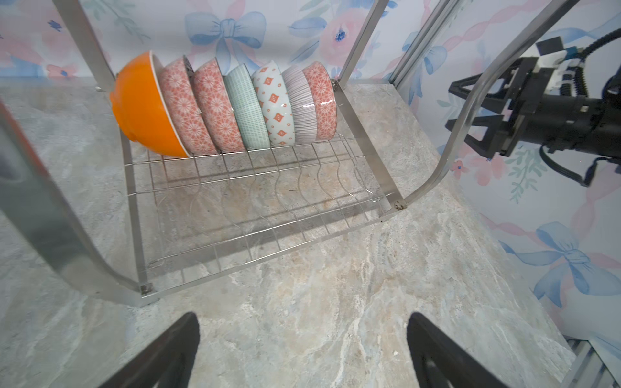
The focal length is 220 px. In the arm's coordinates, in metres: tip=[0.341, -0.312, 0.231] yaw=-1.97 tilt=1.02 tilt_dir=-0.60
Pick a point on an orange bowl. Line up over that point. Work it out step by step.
Orange bowl: pixel (141, 107)
Going straight down, the gripper lands at: (252, 331)
Error right in the image ≈ -0.148 m
Error up in the image ≈ 0.192 m
Image right, in the arm's axes = (cos(yaw), sin(yaw)) = (cos(-1.97), sin(-1.97)) = (-0.389, -0.921)
Image up, in the arm's axes = (-sin(yaw), cos(yaw)) = (0.921, -0.389)
Move = error right × image right + error up × image up = -0.148 × (-0.389, -0.921) + 0.192 × (0.921, -0.389) = (0.234, 0.062) m
New position = tip + move = (0.341, -0.312) + (0.234, 0.062) = (0.575, -0.250) m
Distance to move = √(0.234² + 0.062²) = 0.242 m
Lined up before the move (within 0.02 m)? 0.242 ≥ 0.02, so no
